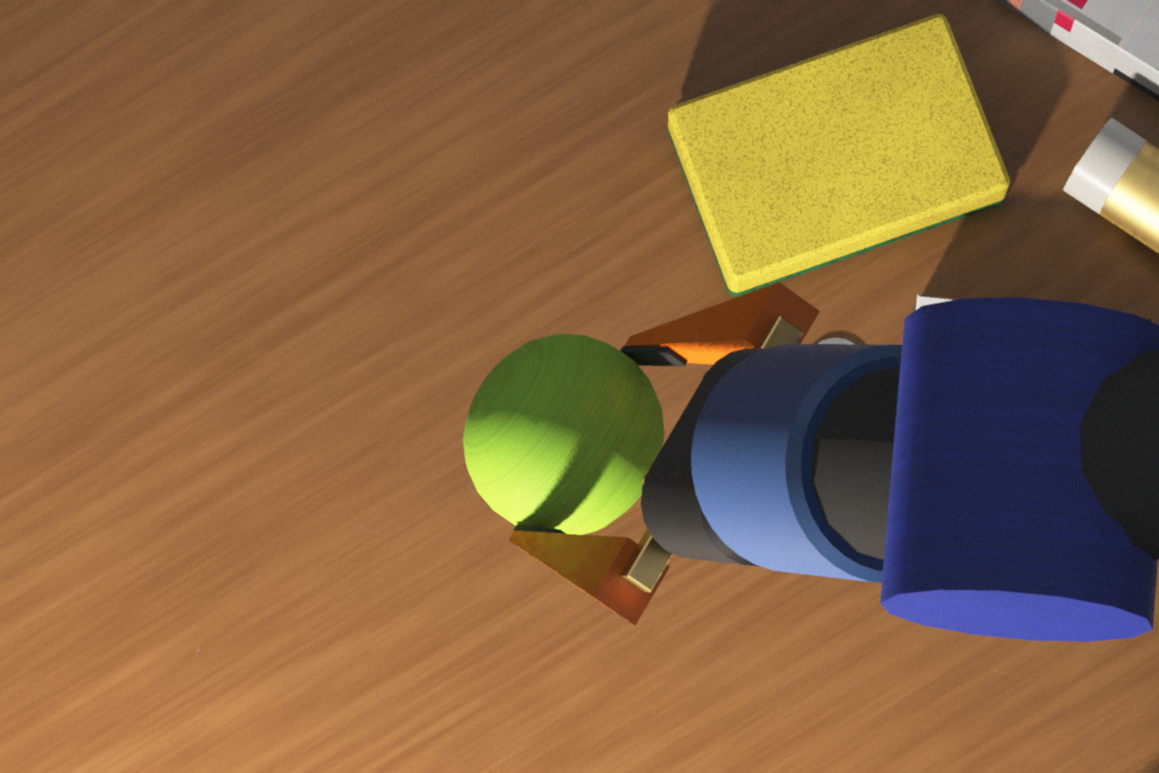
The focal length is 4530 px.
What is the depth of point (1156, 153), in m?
1.704
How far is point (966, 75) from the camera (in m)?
1.714
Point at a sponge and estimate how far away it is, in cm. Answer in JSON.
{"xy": [838, 155], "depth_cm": 170.7}
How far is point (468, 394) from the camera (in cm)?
171.5
